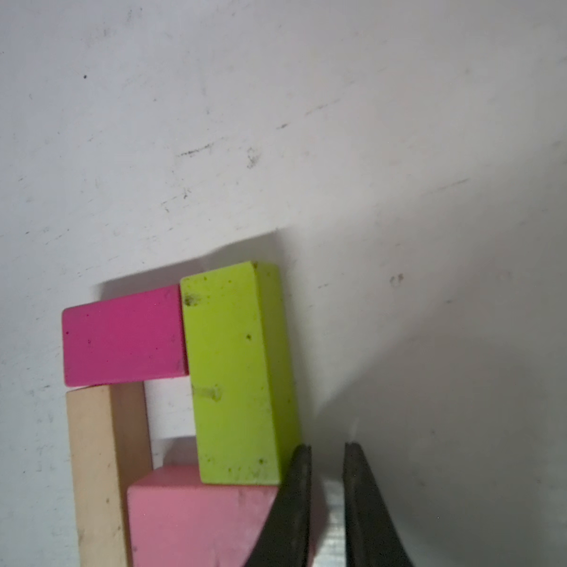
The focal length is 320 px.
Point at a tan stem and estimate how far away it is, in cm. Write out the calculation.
Location: (96, 466)
Edges: (73, 479), (148, 473)
Apparent size = sqrt((148 - 73)^2 + (479 - 473)^2) = 75 px
True size: about 2.8 cm
Depth = focal length * true size / apparent size = 320 * 2.8 / 75 = 11.9 cm
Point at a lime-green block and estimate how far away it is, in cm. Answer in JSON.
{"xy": [238, 373], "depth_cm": 9.6}
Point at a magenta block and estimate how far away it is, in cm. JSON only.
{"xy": [126, 337], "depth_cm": 11.3}
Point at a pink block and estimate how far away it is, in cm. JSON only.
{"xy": [193, 520], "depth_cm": 10.0}
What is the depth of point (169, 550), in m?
0.103
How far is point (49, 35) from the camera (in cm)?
16.0
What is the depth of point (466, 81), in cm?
9.1
